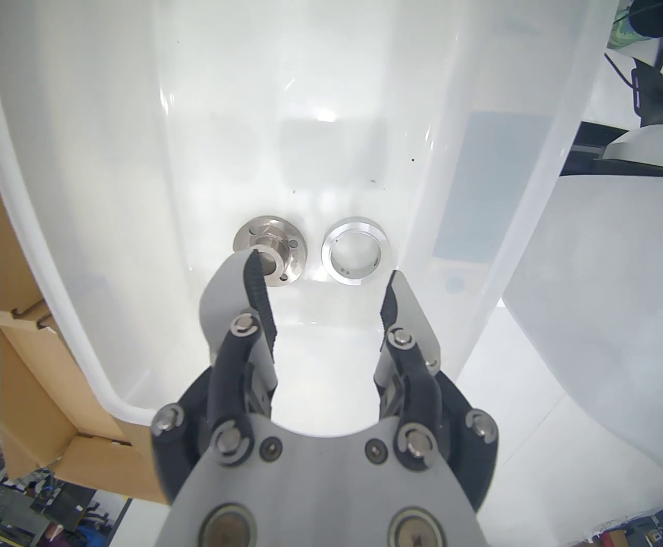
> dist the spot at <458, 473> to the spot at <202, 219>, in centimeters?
20.2 cm
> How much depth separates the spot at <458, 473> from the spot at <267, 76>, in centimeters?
8.0 cm
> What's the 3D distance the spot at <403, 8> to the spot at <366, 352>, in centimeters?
24.8 cm
